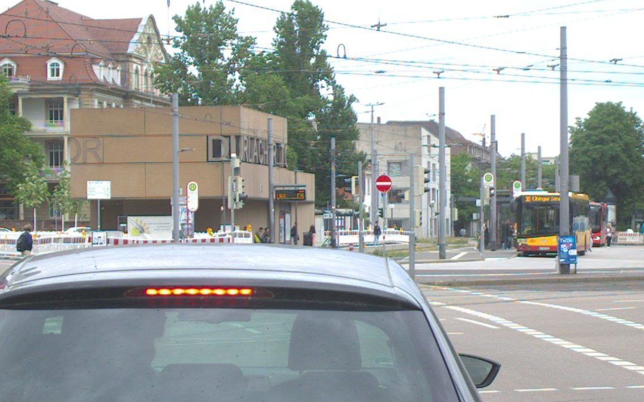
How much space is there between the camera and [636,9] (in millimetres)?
36234

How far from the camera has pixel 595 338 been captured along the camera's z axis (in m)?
27.0

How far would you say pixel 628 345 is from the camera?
84.8 ft

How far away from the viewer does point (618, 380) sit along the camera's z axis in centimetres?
2047

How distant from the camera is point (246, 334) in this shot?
4.55 metres

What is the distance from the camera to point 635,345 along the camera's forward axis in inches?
1018
